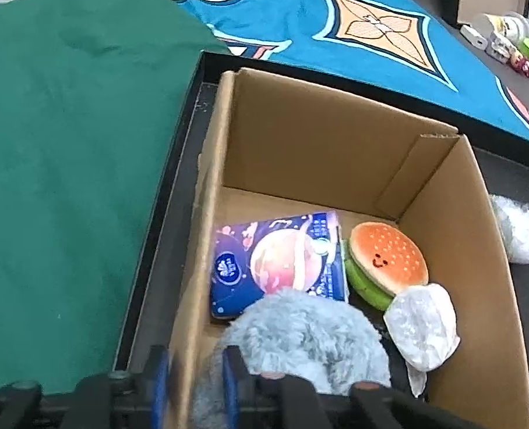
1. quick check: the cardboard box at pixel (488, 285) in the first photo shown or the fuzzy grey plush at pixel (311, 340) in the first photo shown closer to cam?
Closer: the fuzzy grey plush
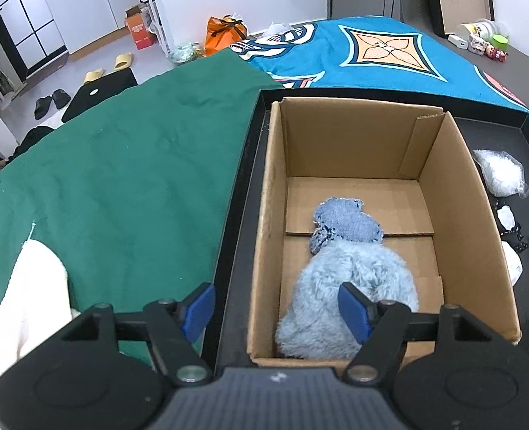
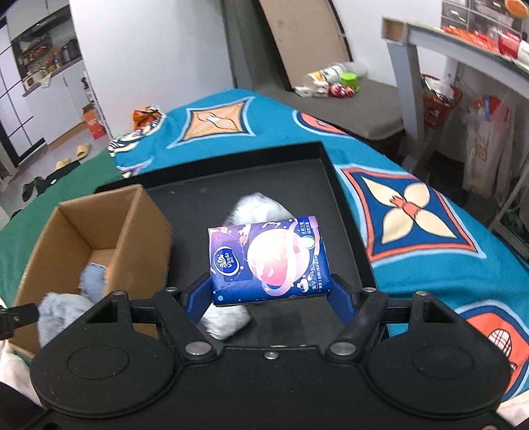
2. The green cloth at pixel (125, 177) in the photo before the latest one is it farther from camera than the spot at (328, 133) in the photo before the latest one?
Yes.
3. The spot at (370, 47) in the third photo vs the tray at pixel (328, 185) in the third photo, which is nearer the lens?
The tray at pixel (328, 185) in the third photo, I think.
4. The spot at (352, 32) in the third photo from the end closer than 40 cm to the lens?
No.
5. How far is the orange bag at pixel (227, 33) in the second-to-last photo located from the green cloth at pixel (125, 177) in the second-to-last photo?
Just about 109.2 cm.
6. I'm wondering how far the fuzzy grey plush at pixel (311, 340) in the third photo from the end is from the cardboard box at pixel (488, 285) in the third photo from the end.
Close to 10.7 cm.
